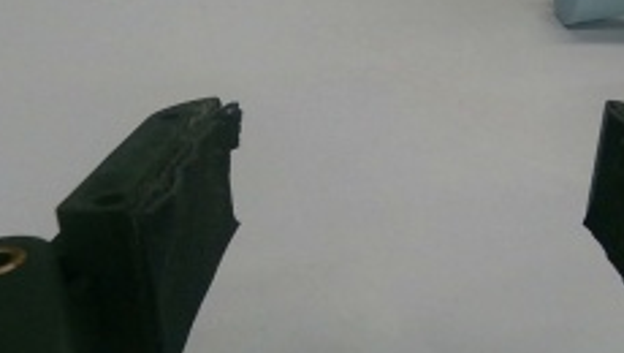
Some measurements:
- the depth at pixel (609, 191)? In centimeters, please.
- approximately 10.0 cm
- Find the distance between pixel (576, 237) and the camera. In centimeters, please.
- approximately 19.1 cm
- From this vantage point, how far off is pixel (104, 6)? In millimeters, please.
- approximately 287 mm
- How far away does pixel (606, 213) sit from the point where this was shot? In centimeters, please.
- approximately 10.1 cm
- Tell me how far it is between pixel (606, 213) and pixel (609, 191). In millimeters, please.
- approximately 4 mm
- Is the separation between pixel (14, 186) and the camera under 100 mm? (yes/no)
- no
